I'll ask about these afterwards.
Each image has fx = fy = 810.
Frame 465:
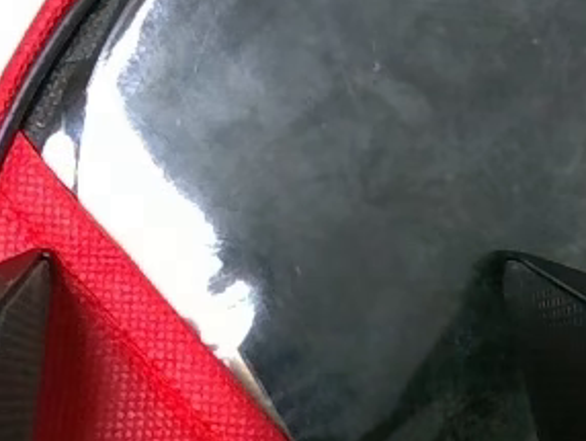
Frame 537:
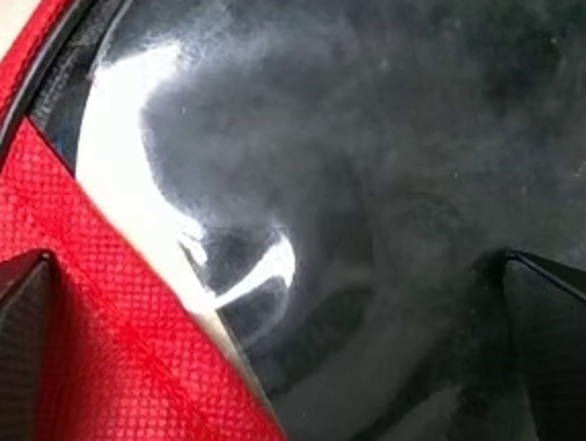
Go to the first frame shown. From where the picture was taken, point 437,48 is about 140 millimetres away.
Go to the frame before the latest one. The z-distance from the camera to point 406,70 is 140 millimetres.
